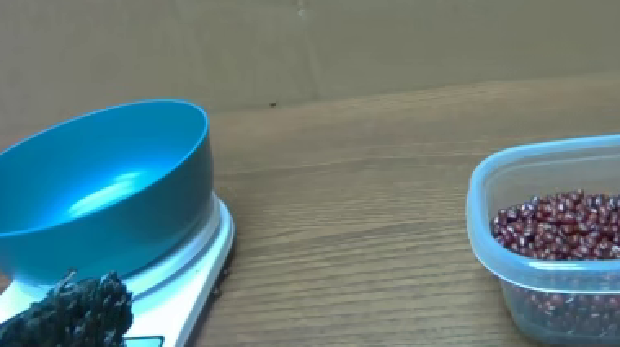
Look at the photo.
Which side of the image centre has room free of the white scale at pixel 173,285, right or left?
Right
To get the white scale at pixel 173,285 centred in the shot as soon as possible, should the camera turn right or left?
Left
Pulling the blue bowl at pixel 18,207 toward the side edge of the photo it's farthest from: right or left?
Right
